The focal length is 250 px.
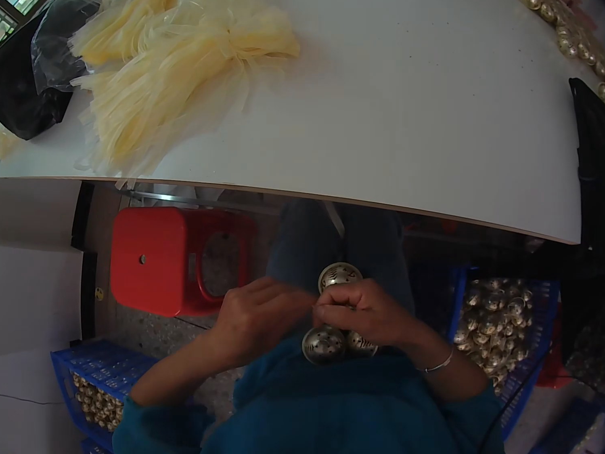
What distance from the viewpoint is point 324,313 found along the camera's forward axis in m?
0.215

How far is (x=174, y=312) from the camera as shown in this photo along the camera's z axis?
52.7 centimetres

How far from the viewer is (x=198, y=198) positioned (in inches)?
38.96

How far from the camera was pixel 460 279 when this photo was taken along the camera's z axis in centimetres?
48.7

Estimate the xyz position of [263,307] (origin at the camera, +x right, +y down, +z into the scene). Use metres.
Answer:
(-0.032, 0.066, 0.195)

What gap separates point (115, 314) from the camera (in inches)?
38.93

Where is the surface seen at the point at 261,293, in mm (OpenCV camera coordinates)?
(-36, 59, 213)

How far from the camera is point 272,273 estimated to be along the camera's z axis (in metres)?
0.386

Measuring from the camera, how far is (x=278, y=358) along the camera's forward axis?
0.328 metres

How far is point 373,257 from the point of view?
0.376m

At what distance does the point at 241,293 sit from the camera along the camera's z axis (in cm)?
21.3

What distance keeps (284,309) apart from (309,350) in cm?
15.5

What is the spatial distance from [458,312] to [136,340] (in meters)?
1.373

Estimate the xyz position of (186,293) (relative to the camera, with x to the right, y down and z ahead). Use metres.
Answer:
(-0.274, 0.157, 0.529)
